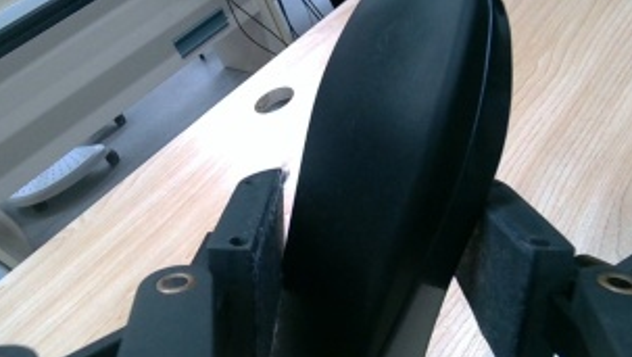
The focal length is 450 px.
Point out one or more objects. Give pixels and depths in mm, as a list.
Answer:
- wooden table (599, 88): 345 mm

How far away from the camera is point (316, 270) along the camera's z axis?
84 mm

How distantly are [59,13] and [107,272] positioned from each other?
2.649ft

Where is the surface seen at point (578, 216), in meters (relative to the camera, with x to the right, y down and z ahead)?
(0.162, 0.023, 0.275)

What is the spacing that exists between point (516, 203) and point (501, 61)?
27 mm

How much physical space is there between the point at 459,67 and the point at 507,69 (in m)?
0.010

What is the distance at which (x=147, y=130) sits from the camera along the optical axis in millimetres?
1934

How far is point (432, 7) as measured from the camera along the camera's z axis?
7.5 cm

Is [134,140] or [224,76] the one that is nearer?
[134,140]

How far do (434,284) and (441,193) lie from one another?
18mm

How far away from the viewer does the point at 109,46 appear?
1.355 m

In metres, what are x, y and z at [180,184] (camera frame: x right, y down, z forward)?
(-0.139, 0.006, 0.469)

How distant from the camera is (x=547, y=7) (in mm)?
452

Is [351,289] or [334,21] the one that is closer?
[351,289]

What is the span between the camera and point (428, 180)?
72mm

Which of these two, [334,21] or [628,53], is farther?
[334,21]

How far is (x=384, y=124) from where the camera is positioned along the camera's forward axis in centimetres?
7.7

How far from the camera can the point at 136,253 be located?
0.413 m
